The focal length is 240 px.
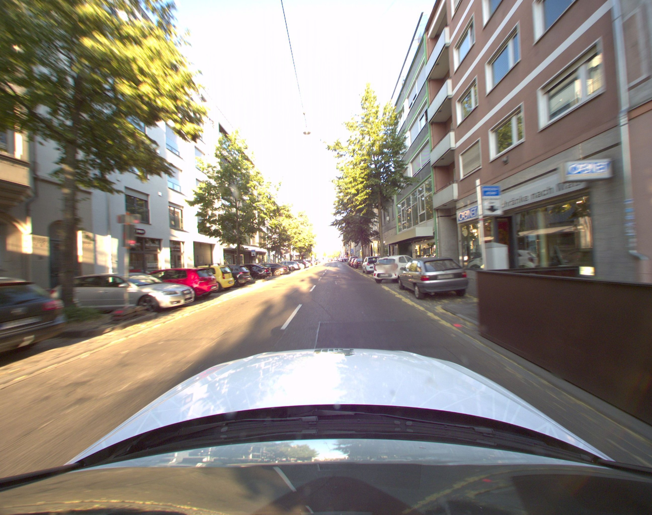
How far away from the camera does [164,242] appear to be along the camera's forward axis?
17.7 metres

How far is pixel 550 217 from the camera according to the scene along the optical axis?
431 inches

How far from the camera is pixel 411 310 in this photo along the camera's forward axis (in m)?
6.85

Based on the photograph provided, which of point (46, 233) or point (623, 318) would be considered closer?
point (623, 318)

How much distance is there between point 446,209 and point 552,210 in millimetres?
5951

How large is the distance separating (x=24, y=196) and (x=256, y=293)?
9.46 m

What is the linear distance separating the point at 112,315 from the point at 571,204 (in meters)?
15.8

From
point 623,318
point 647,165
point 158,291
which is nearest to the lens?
point 623,318

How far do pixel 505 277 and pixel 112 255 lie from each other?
58.0 ft

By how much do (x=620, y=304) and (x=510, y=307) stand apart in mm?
1448

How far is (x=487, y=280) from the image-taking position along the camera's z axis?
4.23 metres

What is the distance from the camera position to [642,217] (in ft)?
17.9

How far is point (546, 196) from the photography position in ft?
25.2

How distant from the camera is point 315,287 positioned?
13103 millimetres

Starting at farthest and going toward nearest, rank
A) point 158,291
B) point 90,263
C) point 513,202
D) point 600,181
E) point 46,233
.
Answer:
point 90,263 > point 46,233 > point 513,202 > point 158,291 > point 600,181

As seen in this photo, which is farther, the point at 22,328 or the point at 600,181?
the point at 600,181

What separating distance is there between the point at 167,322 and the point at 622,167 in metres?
12.2

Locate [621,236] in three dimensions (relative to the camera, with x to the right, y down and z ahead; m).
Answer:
(6.98, -0.46, 5.86)

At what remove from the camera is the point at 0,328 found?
13.2ft

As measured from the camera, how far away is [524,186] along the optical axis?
28.0 feet

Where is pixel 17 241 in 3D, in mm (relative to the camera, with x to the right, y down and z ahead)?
(-12366, -553, 9651)

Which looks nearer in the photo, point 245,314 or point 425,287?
point 245,314

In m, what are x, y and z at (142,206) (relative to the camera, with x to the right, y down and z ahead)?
(-14.13, -3.66, 18.35)
